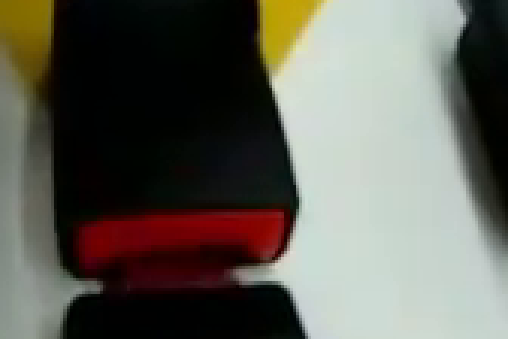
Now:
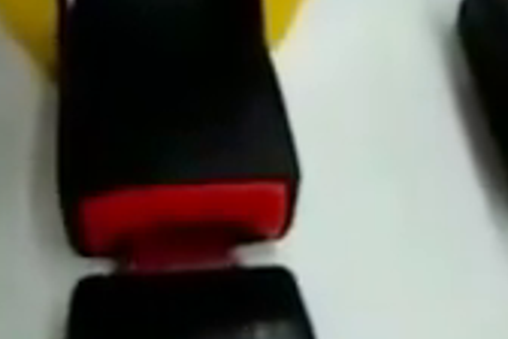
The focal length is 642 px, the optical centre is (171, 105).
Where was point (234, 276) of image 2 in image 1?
[230, 294]
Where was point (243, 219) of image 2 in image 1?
[241, 243]
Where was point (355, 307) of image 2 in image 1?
[351, 334]
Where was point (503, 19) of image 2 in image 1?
[505, 51]
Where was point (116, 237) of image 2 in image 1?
[112, 259]
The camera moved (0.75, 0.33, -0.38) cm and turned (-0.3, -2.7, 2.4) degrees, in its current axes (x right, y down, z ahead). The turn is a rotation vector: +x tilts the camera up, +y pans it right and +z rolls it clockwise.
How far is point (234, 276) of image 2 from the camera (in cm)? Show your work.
Same point in image 1: (230, 294)
Lens distortion: too large to triangulate
Estimated depth ≈ 12.4 cm
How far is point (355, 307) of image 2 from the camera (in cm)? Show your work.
Same point in image 1: (351, 334)
Lens distortion: too large to triangulate
Estimated depth ≈ 13.8 cm
